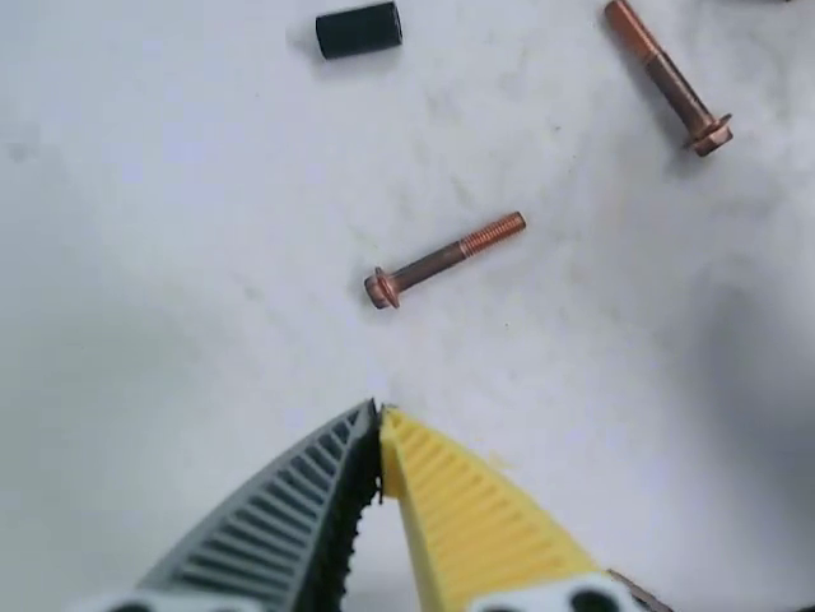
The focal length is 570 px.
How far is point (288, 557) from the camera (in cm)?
8.1
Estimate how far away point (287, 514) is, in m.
0.088
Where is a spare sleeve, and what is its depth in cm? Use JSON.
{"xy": [359, 28], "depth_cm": 22.7}
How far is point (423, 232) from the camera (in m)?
0.250
